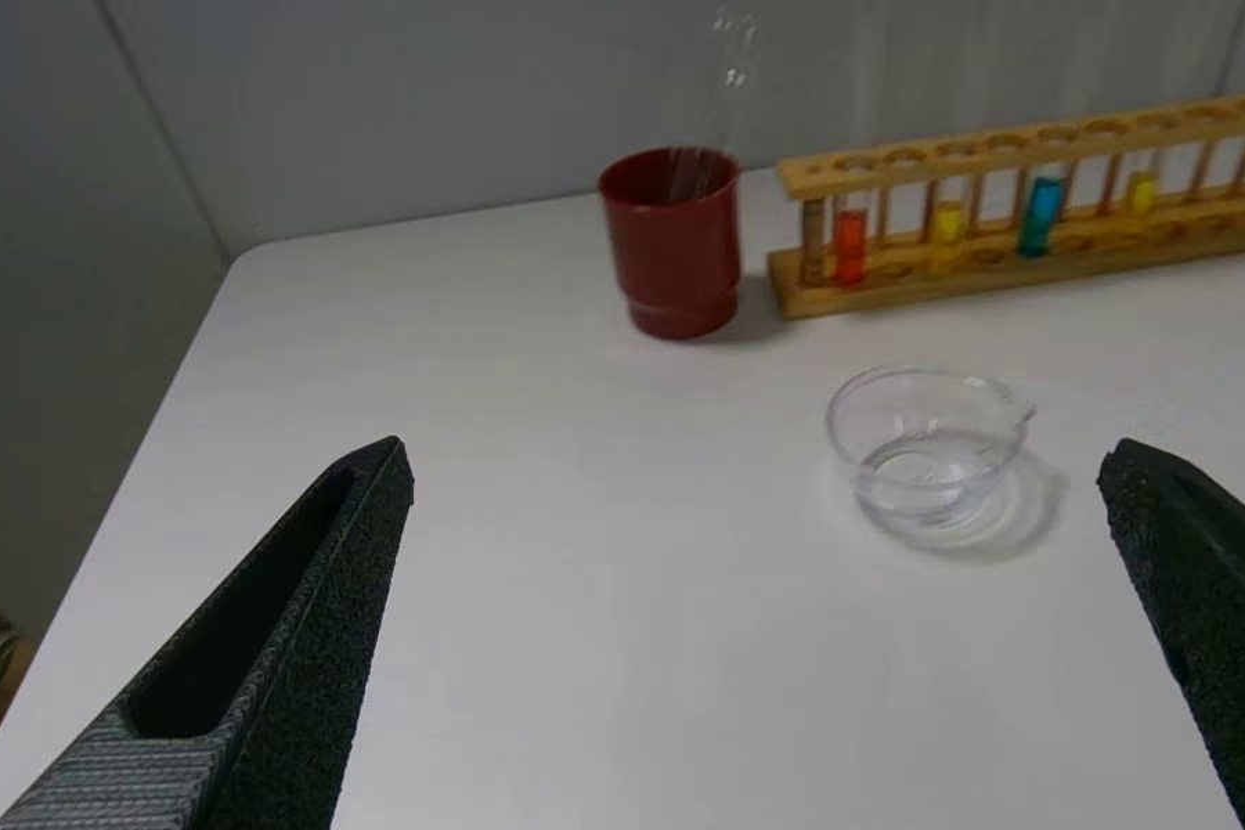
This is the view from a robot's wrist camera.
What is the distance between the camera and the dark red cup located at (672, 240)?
About 492 millimetres from the camera.
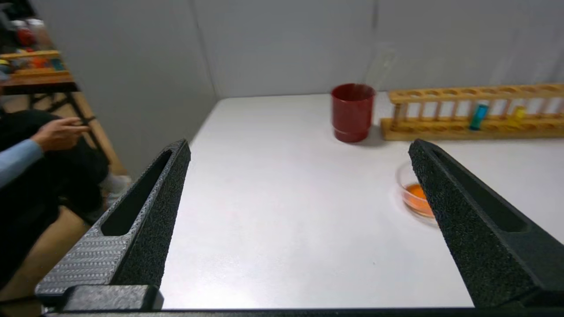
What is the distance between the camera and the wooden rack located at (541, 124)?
About 496 millimetres from the camera.
